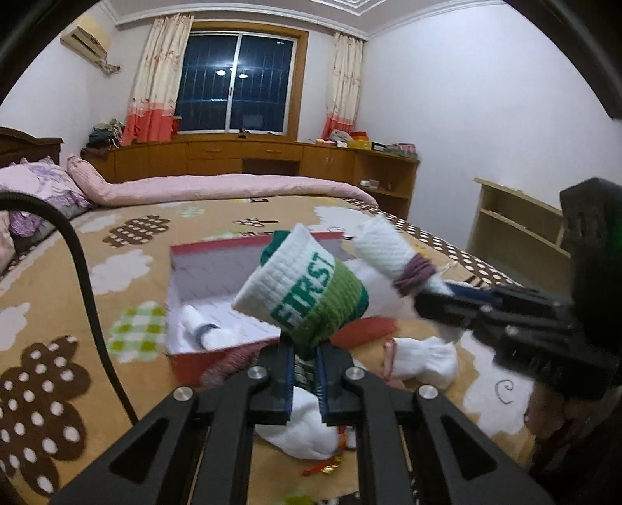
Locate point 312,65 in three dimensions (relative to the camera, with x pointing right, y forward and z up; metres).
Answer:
(0.138, 2.123, 2.420)

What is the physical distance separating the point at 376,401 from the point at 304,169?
2434 millimetres

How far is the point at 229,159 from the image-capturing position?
2.01 metres

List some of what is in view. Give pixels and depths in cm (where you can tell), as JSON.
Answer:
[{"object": "small white roll", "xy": [206, 330], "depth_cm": 24.1}, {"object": "rolled sock", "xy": [307, 295], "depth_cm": 9.4}, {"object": "red cord", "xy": [327, 464]}, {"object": "box", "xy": [218, 354], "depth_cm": 19.6}]

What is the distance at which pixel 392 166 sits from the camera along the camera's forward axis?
2.06 m

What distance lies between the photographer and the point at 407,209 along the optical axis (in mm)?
1991

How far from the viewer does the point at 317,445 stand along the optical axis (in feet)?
0.48

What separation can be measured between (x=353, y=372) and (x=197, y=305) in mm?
299

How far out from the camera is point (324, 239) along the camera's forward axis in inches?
15.08

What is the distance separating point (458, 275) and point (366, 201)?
833 millimetres

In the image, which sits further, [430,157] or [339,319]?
[430,157]

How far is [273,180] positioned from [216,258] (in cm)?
97.5

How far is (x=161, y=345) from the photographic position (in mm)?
241

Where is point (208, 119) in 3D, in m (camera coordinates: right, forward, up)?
(-1.056, 2.213, 1.677)

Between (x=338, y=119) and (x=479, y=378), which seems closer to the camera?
(x=479, y=378)

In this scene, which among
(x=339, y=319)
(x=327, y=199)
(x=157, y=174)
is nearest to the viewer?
(x=339, y=319)

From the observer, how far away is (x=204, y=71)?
192.2 cm

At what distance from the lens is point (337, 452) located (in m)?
0.15
